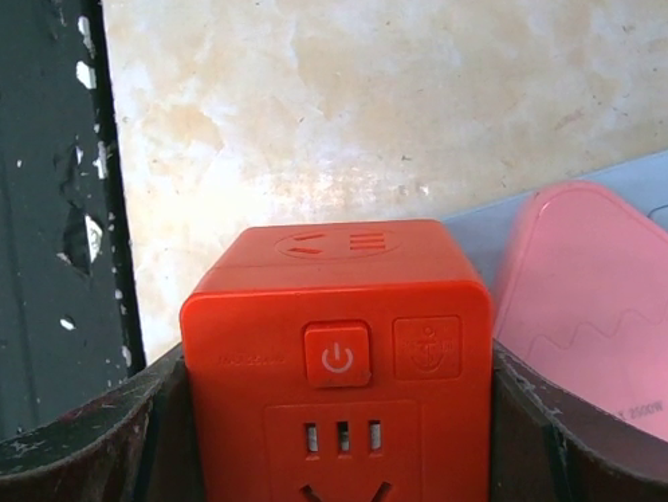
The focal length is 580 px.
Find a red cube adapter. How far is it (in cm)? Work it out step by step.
Pixel: (334, 317)
Opposite edges: (192, 392), (490, 379)
Apparent size = √((490 - 192)² + (392 - 379)²) = 298 px
Real size ≈ 5.7 cm
Depth = focal length · real size / apparent size = 580 · 5.7 / 298 = 11.1 cm
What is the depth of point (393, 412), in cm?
11.1
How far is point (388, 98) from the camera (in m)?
0.213
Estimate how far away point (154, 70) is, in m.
0.217
